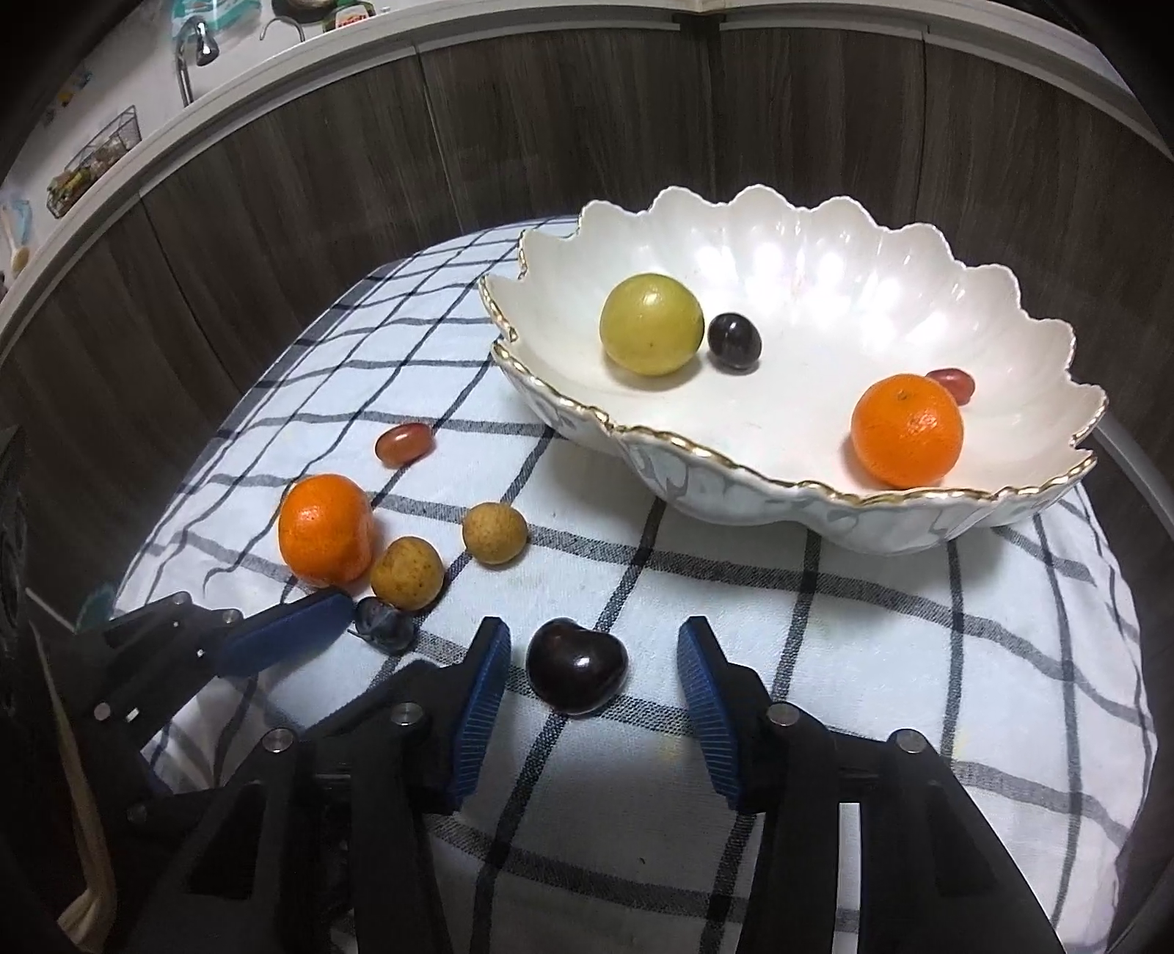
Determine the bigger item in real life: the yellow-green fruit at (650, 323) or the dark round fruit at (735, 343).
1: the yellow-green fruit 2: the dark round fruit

1

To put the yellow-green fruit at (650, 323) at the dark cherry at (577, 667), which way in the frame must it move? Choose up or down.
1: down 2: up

1

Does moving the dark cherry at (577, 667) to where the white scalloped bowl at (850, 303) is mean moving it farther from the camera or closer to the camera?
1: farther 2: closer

1

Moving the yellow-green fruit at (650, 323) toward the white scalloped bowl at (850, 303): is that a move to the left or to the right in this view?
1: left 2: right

2

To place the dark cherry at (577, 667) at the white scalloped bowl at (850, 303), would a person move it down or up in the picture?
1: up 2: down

1

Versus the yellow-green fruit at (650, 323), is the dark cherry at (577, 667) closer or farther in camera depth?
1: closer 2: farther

1

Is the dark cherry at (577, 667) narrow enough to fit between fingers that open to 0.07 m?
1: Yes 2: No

1

